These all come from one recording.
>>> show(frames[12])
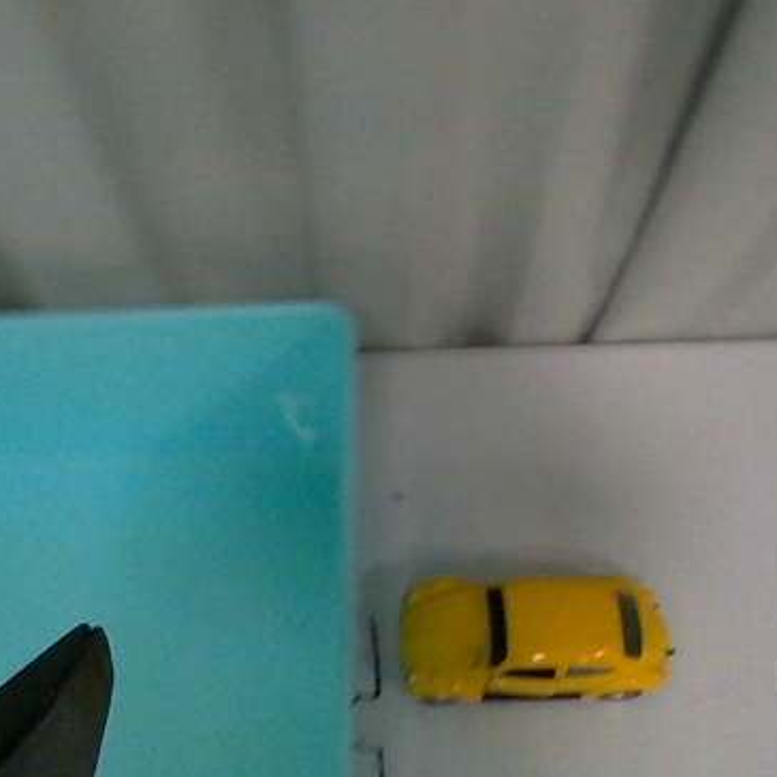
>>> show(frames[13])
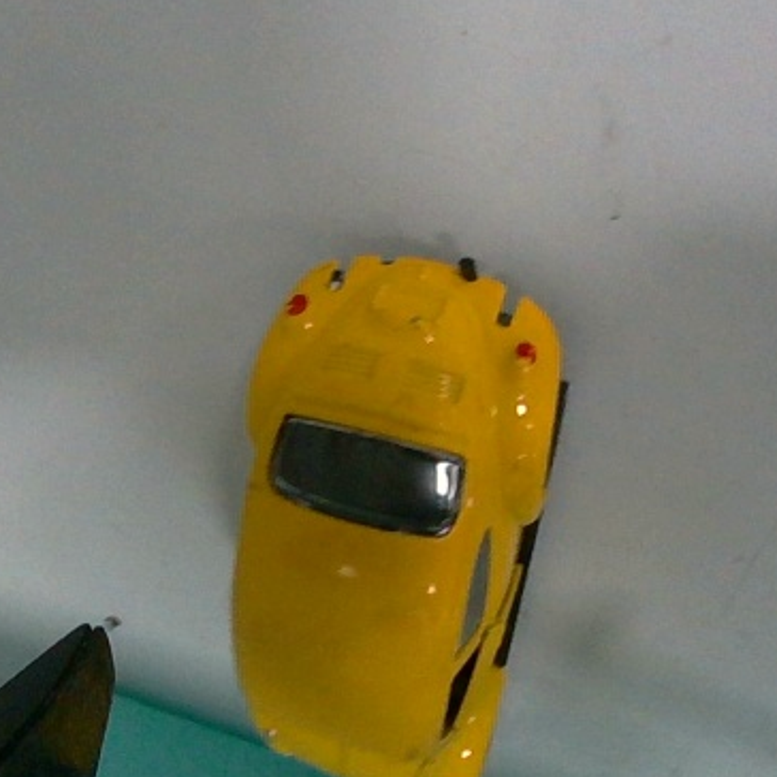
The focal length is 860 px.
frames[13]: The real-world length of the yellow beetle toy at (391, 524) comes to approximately 3.0 inches.
